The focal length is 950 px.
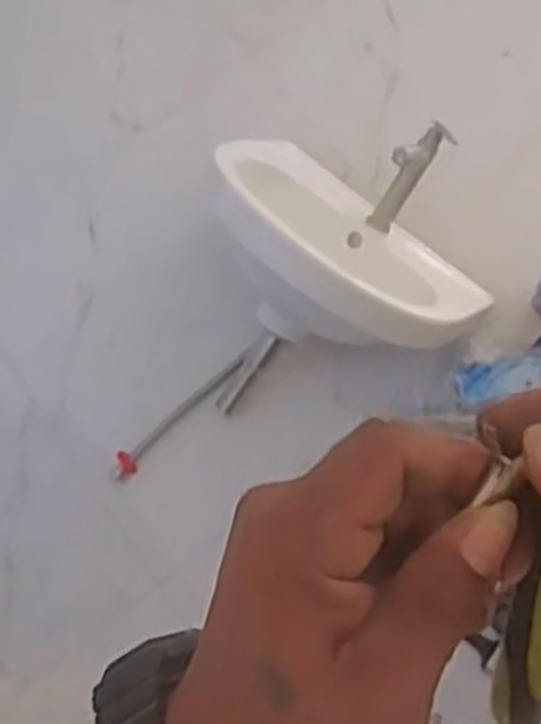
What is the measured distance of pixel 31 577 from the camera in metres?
1.447

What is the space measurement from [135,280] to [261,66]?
0.436 metres

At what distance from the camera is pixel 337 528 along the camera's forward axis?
25.7cm

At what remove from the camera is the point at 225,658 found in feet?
0.884

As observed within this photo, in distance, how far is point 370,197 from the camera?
1507 mm

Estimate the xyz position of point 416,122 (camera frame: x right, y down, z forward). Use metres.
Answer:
(0.245, -0.399, 1.559)

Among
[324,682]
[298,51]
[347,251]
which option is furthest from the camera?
[298,51]

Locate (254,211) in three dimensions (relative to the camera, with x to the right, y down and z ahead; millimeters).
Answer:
(-19, -194, 1219)

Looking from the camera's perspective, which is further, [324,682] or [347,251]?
[347,251]

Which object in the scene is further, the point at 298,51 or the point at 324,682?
the point at 298,51

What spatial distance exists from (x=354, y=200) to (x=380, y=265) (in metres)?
0.124

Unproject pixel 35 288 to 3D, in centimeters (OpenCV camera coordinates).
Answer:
(-37.3, -11.8, 153.4)

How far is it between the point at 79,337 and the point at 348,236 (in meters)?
0.457

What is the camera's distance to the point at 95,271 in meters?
1.549

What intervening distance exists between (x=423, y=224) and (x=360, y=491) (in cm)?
132.0

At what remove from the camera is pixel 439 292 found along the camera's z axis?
1303 millimetres

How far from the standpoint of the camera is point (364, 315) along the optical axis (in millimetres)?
1220

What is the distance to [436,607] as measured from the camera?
259mm

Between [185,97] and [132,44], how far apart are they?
14.3 cm

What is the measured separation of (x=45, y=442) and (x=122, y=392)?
13.7 cm

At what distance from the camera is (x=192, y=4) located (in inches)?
66.06

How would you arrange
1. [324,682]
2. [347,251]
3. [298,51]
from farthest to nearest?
[298,51] → [347,251] → [324,682]
